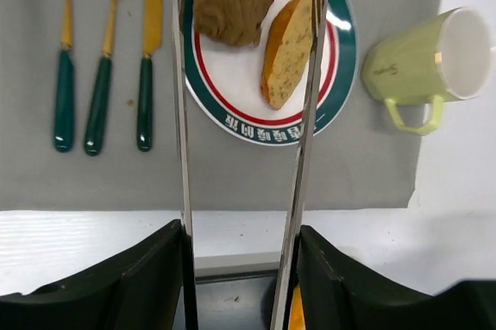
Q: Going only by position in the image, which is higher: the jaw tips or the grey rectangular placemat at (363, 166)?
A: In the image, the grey rectangular placemat at (363, 166) appears higher than the jaw tips.
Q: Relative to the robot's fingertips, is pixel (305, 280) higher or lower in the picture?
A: Pixel (305, 280) is lower in the picture.
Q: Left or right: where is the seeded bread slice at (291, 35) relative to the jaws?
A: Hmm, right.
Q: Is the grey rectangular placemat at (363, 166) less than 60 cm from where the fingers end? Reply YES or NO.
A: YES
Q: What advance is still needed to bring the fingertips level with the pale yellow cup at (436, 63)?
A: 19.9 cm.
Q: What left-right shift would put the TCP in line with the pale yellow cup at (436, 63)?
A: About 16.8 cm to the right, I think.
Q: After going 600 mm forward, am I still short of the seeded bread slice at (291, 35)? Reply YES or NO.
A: NO
